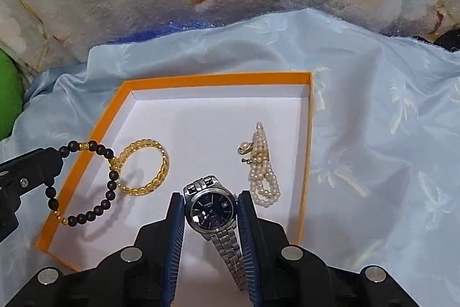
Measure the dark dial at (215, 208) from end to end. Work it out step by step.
Physical size: about 1.8 cm
Opposite edges: (196, 224), (228, 198)
Size in the image = sqrt((228 - 196)^2 + (224 - 198)^2) = 41 px
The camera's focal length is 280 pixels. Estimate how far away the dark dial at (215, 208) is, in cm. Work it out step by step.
Distance = focal length * physical size / size in the image = 280 * 1.8 / 41 = 12.3 cm
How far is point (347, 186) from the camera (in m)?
0.195
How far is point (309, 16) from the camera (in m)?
0.266
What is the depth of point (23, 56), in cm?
43.1
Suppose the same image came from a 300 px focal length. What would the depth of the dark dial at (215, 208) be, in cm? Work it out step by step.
Distance = focal length * physical size / size in the image = 300 * 1.8 / 41 = 13.2 cm
